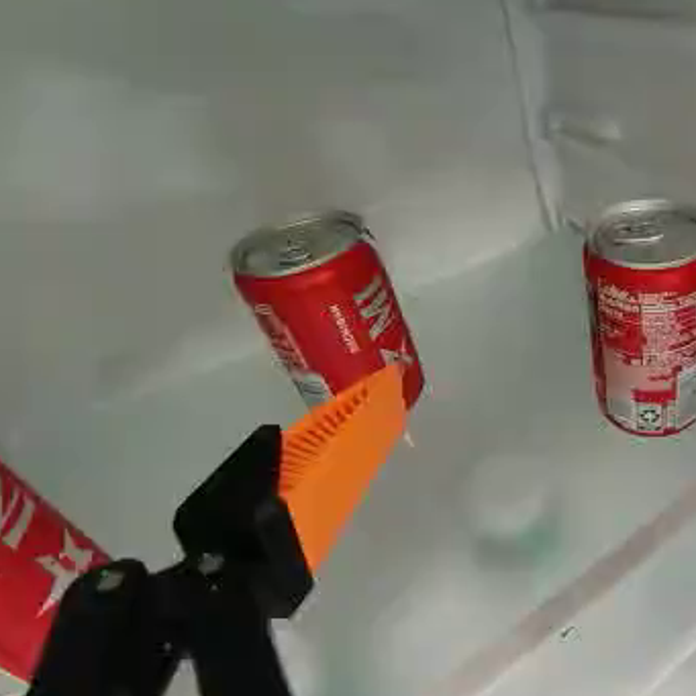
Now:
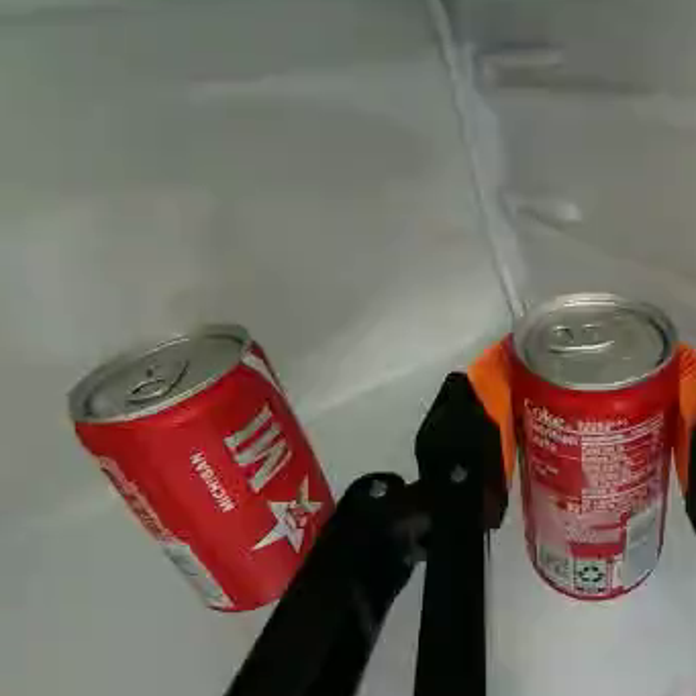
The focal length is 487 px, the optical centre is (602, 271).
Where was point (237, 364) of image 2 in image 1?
[358, 241]
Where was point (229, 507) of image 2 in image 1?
[355, 350]
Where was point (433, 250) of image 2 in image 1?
[482, 161]
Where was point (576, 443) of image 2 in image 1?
[637, 311]
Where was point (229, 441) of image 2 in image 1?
[356, 299]
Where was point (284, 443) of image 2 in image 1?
[390, 306]
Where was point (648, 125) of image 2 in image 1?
[693, 52]
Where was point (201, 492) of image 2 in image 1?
[333, 337]
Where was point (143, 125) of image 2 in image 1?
[241, 34]
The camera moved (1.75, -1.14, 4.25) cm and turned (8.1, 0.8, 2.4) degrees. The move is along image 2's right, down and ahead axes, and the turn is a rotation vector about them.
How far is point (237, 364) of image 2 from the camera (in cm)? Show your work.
In image 1: (358, 241)
Lens distortion: small
Without the rotation = (358, 241) rotated by (-8.1, -0.8, -2.4) degrees = (349, 320)
Shift in x = 349 − 237 = 112 px
Pixels from centre = 349 − 602 = -253 px
Depth = (focal length × move right − pixels from centre × move ahead) ÷ shift = (487 × 1.75 − (-253) × 4.25) ÷ 112 = (852.25 − (-1075.25)) ÷ 112 = 1927.5 ÷ 112 = 17.2 cm
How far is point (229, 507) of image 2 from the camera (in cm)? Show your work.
In image 1: (355, 350)
Lens distortion: small
Without the rotation = (355, 350) rotated by (-8.1, -0.8, -2.4) degrees = (343, 435)
Shift in x = 343 − 229 = 114 px
Pixels from centre = 343 − 602 = -259 px
Depth = (focal length × move right − pixels from centre × move ahead) ÷ shift = (487 × 1.75 − (-259) × 4.25) ÷ 114 = (852.25 − (-1100.75)) ÷ 114 = 1953 ÷ 114 = 17.1 cm
